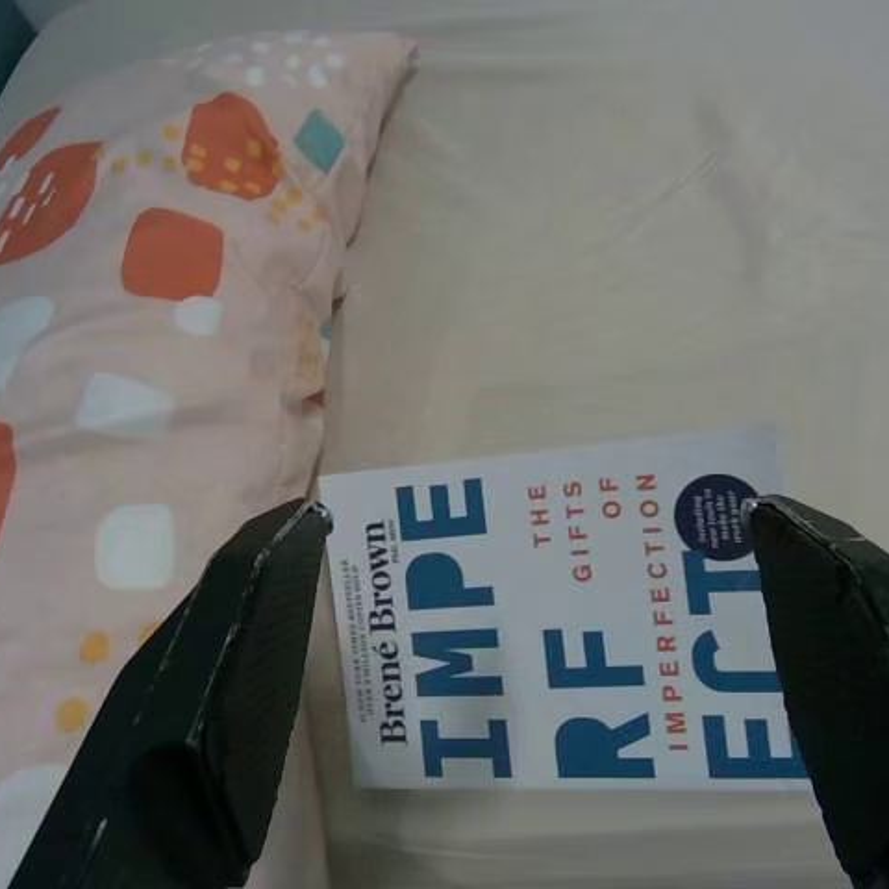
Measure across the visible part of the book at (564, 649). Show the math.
Actual span ≈ 14.3 cm
Edges: (548, 452), (576, 786)
Apparent span = √((576 − 548)² + (786 − 452)²) = 335 px
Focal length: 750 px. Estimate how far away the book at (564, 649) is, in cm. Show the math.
Depth = focal length × actual span / apparent span = 750 × 14.3 / 335 = 32.0 cm
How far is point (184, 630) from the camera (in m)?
0.08
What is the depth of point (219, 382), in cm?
36.4
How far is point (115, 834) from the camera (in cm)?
6.0
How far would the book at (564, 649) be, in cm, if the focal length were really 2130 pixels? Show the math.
Depth = focal length × actual span / apparent span = 2130 × 14.3 / 335 = 90.9 cm
